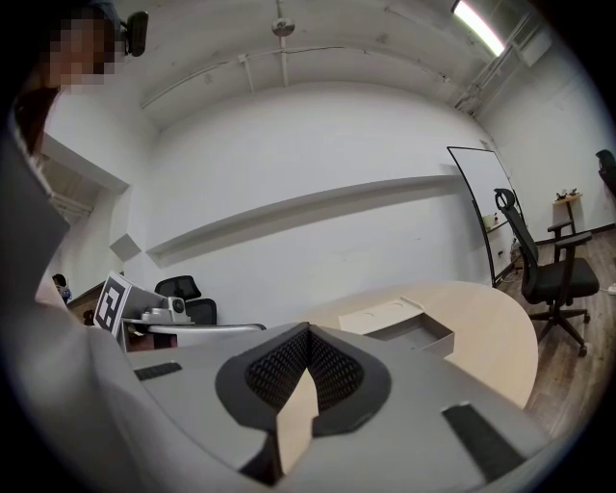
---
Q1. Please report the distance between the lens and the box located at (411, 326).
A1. Approximately 318 mm.

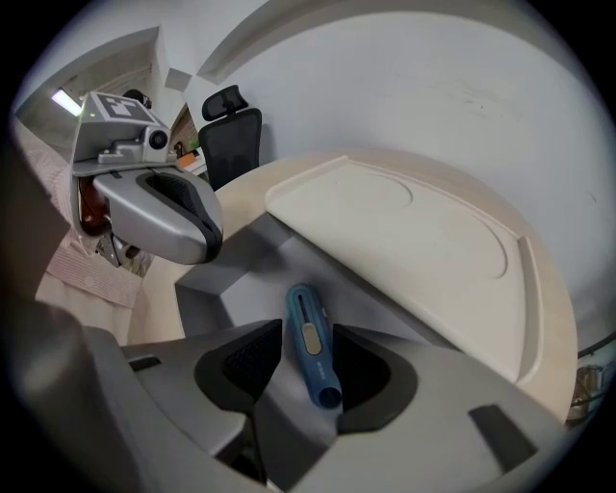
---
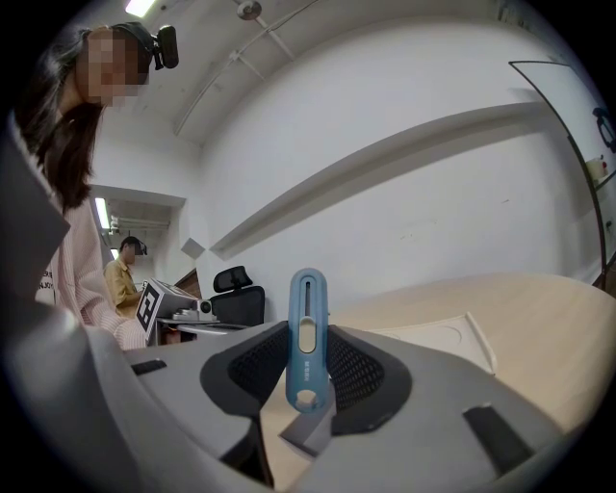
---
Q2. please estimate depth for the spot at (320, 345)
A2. Approximately 96 mm.

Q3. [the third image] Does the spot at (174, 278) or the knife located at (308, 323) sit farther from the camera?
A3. The spot at (174, 278).

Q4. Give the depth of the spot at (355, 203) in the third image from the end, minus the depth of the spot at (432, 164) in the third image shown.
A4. 492 mm.

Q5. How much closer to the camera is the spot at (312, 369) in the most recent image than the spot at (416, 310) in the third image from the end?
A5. 241 mm.

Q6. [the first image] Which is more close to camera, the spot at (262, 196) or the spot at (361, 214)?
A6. The spot at (262, 196).

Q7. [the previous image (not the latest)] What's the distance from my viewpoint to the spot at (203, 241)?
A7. Approximately 81 mm.

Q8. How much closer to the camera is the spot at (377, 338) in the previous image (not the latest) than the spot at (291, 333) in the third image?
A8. 32 mm.

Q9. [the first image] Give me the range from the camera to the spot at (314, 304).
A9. Approximately 970 mm.

